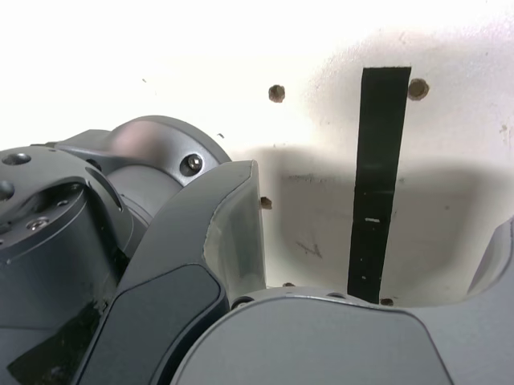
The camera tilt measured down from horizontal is 55 degrees.
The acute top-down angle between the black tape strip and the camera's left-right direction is 85 degrees.
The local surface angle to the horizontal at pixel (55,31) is 0 degrees.
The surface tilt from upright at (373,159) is 90 degrees.
